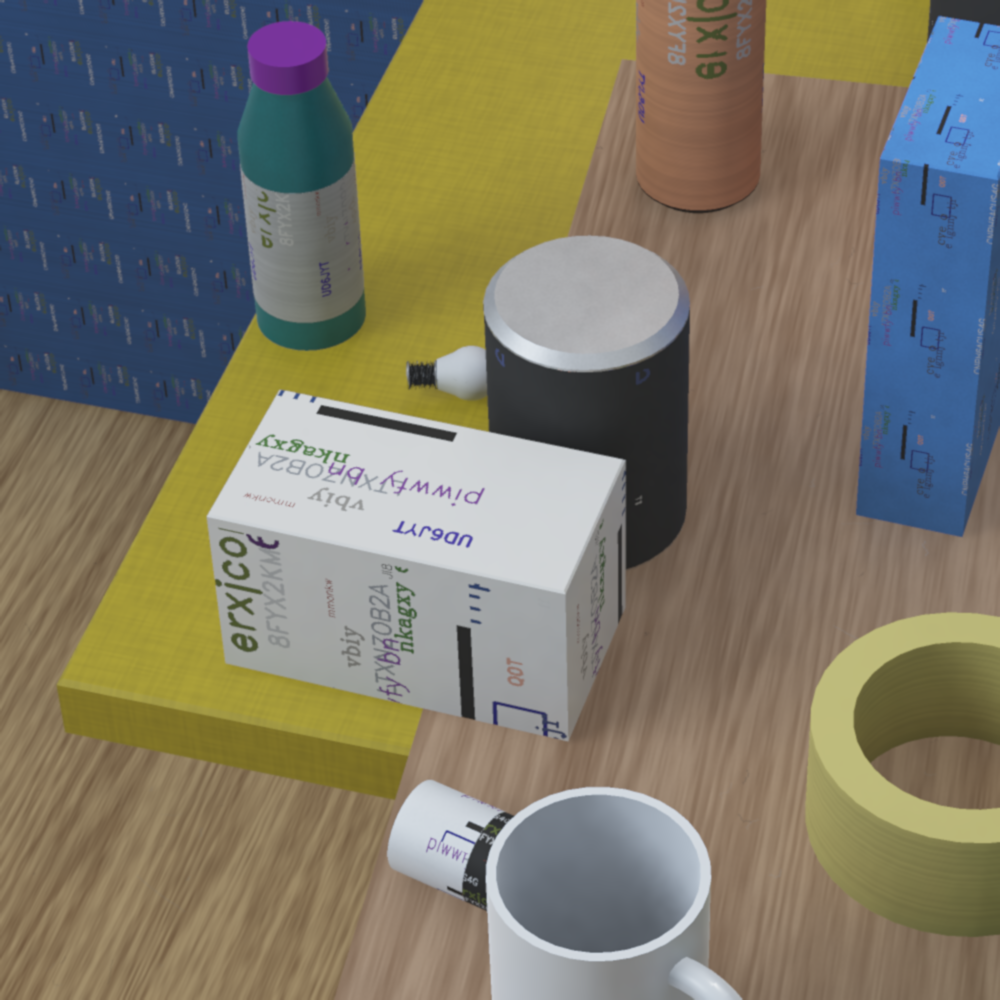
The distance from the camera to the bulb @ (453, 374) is 1.24 m.
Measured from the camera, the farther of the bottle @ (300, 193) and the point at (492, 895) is the bottle @ (300, 193).
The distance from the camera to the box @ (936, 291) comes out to 1.11 m.
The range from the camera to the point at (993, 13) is 1.21 m.
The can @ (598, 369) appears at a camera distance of 1.11 m.
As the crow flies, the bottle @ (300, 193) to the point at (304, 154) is 0.02 m.
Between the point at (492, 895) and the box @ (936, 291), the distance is 0.30 m.
